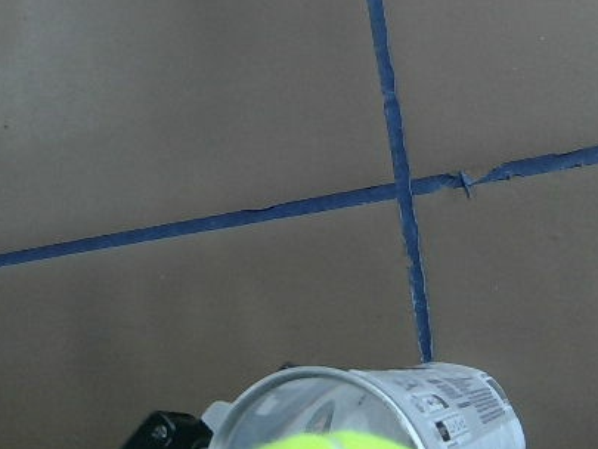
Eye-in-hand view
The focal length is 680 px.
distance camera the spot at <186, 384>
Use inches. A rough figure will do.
~18 inches
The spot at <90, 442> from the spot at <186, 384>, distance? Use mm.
~89 millimetres
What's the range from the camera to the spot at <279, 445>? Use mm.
~156 millimetres
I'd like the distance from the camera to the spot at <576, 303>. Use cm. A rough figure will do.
~38 centimetres
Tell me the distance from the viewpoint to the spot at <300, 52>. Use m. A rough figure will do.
~0.46 metres
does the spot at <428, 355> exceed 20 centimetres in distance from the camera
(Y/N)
Y
